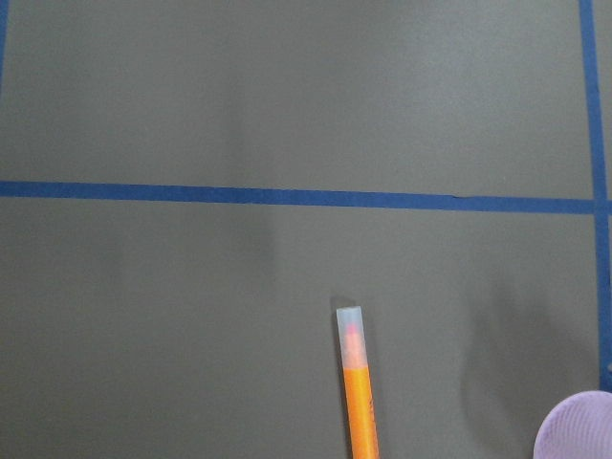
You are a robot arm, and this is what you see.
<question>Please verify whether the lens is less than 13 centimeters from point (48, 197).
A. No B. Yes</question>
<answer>A.</answer>
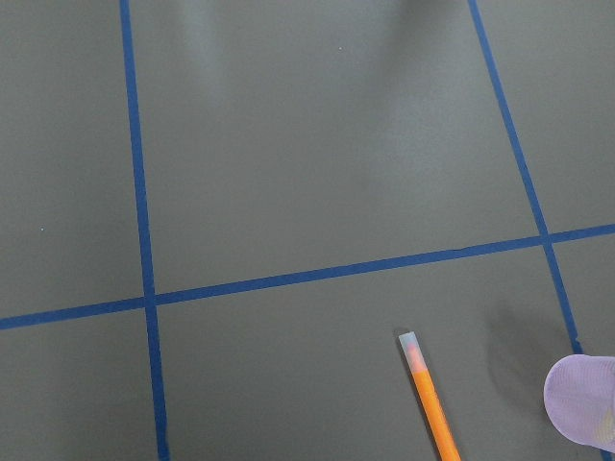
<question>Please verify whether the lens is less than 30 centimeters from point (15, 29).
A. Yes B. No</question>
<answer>B.</answer>
